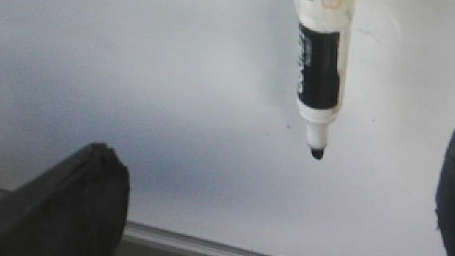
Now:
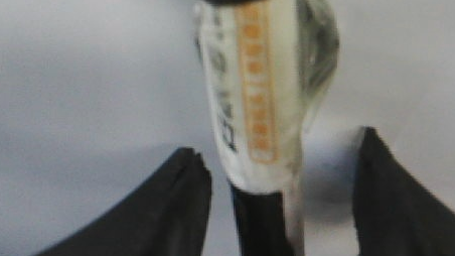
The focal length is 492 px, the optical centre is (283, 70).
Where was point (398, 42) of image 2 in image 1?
out of view
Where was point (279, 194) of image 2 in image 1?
[337, 33]
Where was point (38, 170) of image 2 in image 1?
[129, 29]
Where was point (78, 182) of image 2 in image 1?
[160, 41]
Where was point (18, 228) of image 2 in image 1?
[103, 79]
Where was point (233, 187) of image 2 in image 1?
[304, 29]
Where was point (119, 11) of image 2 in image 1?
out of view
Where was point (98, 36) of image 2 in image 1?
out of view
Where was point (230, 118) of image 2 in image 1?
out of view
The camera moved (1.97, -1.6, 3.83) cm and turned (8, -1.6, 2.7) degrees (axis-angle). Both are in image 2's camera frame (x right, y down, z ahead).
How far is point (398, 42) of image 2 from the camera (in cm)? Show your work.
Same point in image 1: out of view, so can't triangulate
Estimated depth ≈ 10.6 cm
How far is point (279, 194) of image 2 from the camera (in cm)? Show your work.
Same point in image 1: (337, 33)
Lens distortion: small
Corrected for the turn = (337, 33) rotated by (-8, 1.6, -2.7) degrees = (351, 99)
Shift in y = 99 - 194 = -95 px
Pixels from centre = 99 - 70 = 29 px
Depth = (focal length × move down - pixels from centre × move ahead) / shift = (492 × (-1.6) - 29 × 3.83) / (-95) = (-787.2 - 111.07) / (-95) = -898.27 / (-95) = 9.5 cm
